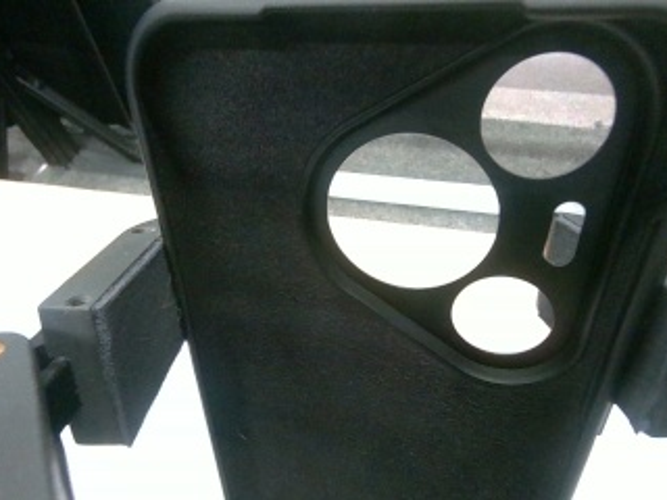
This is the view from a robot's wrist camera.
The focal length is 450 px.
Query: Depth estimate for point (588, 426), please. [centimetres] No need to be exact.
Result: ~8 centimetres
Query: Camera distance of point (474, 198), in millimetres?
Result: ~1206 millimetres
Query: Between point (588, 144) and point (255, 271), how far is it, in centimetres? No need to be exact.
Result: ~143 centimetres
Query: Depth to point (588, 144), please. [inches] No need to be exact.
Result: ~50 inches
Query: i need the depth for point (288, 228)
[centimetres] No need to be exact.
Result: ~8 centimetres
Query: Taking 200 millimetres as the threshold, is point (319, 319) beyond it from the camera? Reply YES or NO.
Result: NO
